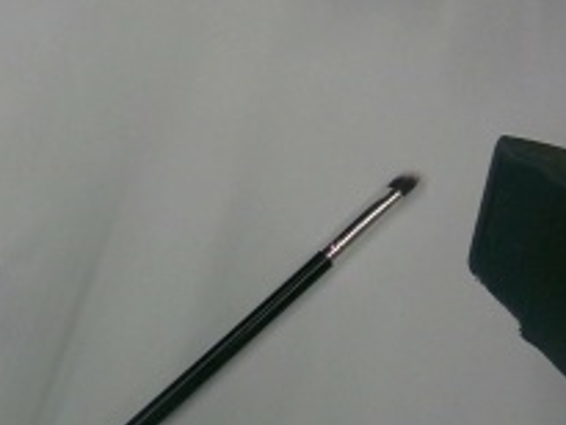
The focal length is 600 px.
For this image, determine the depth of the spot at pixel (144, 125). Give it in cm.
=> 25.7 cm
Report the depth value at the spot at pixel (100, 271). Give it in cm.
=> 22.9 cm
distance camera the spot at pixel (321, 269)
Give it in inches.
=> 9.3 in
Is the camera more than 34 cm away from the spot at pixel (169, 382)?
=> No
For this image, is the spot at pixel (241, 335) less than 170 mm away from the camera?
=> No
